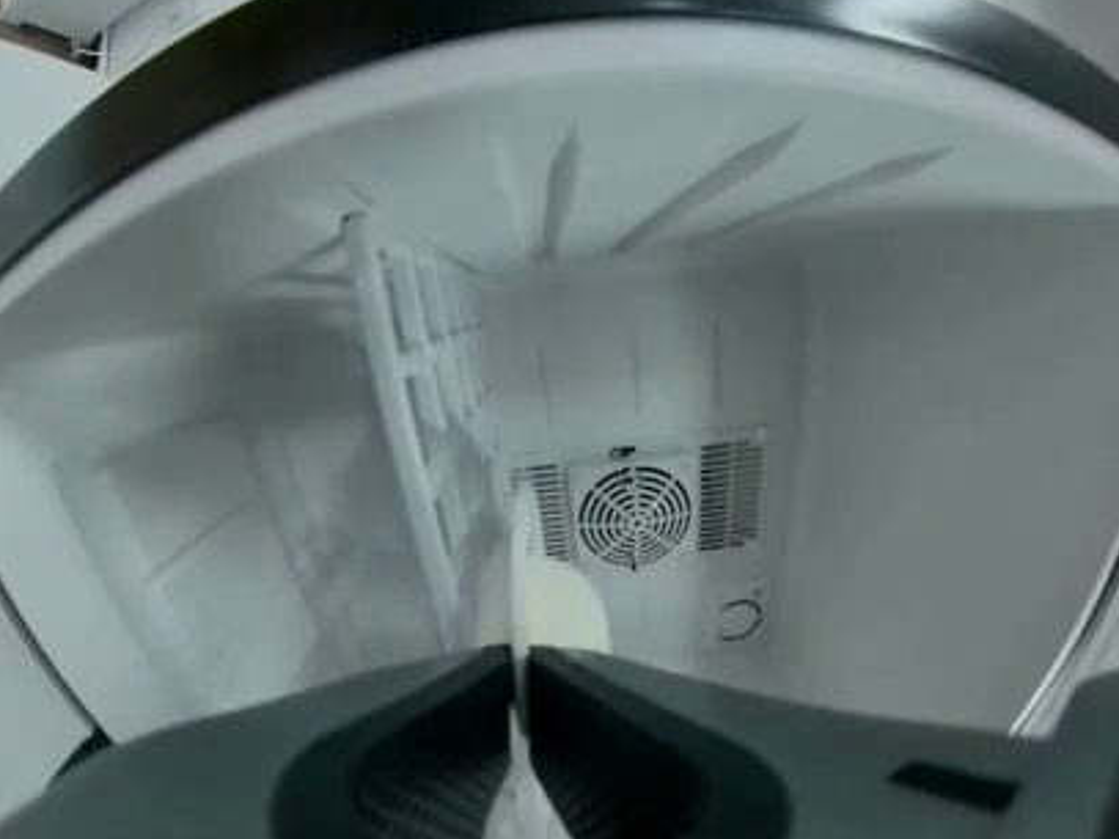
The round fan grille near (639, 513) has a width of 8.0 cm.
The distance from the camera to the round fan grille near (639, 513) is 28.1 cm.
